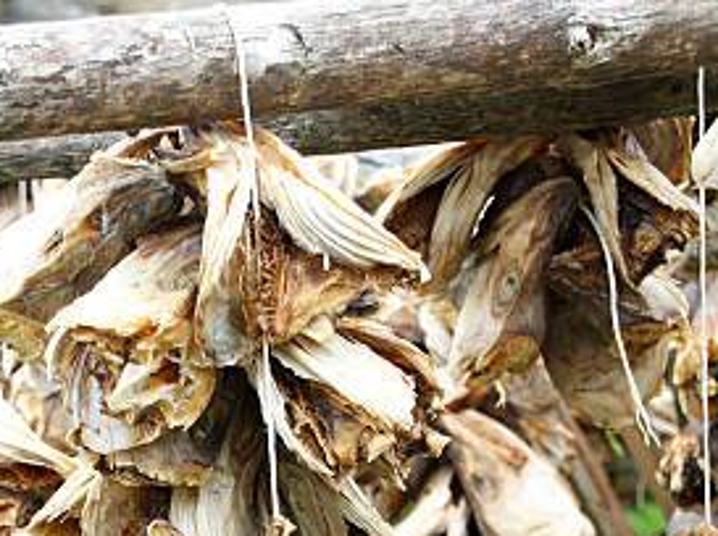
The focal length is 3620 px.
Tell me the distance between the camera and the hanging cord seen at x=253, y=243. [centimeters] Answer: 247 cm
